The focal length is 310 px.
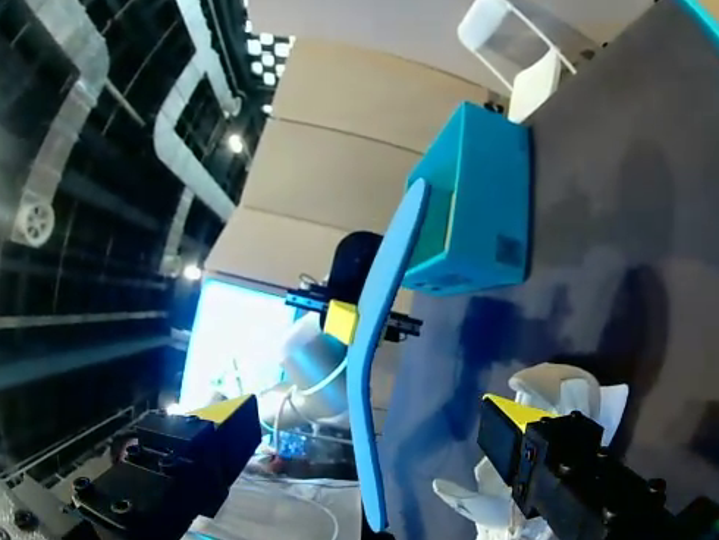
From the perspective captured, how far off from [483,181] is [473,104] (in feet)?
0.519

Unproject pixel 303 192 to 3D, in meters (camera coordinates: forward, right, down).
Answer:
(2.378, -0.448, -0.613)

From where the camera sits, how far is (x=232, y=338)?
5.882 ft

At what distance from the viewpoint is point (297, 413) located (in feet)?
1.605

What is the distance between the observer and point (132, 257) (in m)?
4.267

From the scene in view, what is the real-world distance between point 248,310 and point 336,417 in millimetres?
1541

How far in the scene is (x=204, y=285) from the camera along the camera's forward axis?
1.824 metres

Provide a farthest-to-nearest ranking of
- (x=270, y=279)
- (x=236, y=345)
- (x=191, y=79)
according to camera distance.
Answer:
(x=191, y=79) → (x=270, y=279) → (x=236, y=345)

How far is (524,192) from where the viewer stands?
0.452 metres

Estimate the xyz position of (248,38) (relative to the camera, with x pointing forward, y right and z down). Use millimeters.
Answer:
(3939, -1912, -3967)

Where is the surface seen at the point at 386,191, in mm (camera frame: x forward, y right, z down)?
(2436, 215, -634)

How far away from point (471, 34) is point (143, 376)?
6932mm

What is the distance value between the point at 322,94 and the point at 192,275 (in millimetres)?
5090

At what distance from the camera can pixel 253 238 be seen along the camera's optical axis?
2.155 m

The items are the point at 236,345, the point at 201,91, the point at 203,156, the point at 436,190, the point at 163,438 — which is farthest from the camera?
the point at 203,156

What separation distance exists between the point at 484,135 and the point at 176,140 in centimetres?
557.6

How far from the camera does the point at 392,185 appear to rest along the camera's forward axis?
96.05 inches

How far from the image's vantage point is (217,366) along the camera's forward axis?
1740 millimetres

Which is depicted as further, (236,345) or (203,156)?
(203,156)

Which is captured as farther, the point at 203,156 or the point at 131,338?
the point at 203,156

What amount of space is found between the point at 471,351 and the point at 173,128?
5.594 meters

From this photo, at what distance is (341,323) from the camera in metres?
0.219

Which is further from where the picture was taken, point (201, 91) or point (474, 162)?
point (201, 91)
